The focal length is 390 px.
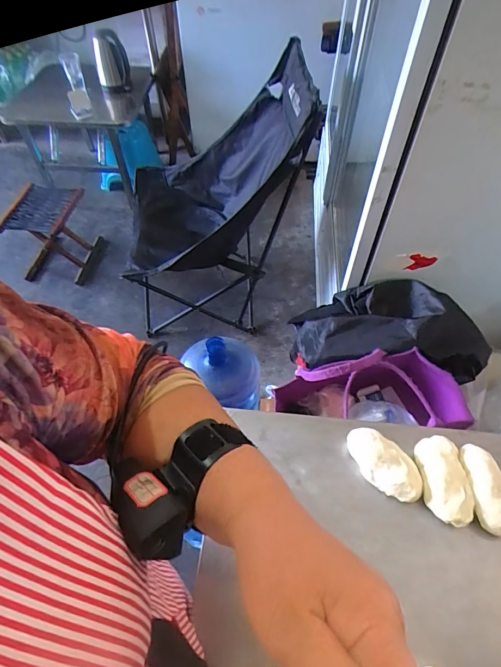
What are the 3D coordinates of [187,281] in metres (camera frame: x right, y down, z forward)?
(-0.289, -0.237, 1.778)

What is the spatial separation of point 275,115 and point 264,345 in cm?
81.0

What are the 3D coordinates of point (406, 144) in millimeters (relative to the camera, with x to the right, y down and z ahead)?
(294, -355, 736)

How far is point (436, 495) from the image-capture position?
45.6cm

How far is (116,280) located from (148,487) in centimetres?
162.3

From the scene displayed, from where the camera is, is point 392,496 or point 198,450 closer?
point 198,450

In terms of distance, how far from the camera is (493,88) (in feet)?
2.092

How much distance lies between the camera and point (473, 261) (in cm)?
91.8

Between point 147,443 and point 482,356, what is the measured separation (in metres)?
0.832

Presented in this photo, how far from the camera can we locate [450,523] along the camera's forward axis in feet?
1.478

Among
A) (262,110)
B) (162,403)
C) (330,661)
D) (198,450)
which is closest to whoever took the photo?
(330,661)

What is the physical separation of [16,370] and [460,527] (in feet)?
1.621

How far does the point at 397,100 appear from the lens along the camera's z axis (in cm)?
71.1

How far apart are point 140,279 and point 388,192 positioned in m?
0.827

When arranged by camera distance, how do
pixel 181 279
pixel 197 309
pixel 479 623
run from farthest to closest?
pixel 181 279 → pixel 197 309 → pixel 479 623

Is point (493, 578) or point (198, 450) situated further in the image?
point (493, 578)

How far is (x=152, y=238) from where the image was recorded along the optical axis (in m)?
1.536

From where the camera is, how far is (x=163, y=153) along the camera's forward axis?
87.21 inches

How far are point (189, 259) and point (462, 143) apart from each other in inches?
31.27

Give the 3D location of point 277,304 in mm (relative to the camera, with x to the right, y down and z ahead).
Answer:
(121, -128, 1751)

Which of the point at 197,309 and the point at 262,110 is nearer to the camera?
the point at 262,110

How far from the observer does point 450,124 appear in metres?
0.686

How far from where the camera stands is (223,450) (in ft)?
0.843
